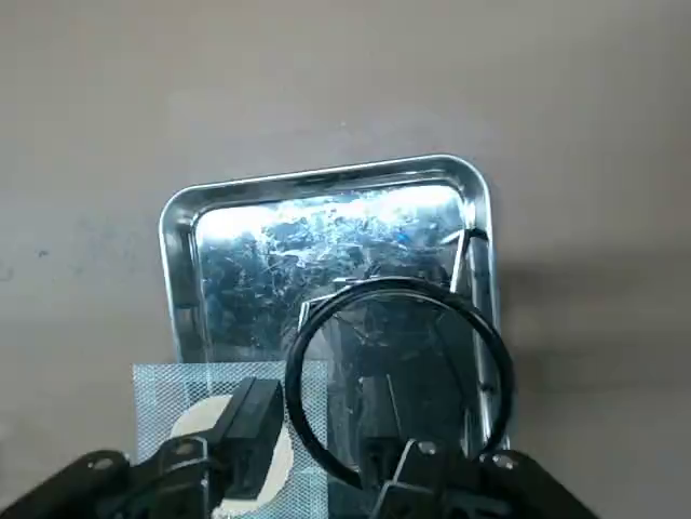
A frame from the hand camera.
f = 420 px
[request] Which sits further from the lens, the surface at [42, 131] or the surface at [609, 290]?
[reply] the surface at [42, 131]
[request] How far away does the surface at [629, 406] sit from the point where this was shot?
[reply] 25.2 centimetres
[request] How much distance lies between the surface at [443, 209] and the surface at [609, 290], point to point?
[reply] 11.0 centimetres
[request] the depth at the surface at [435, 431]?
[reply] 26.9 centimetres
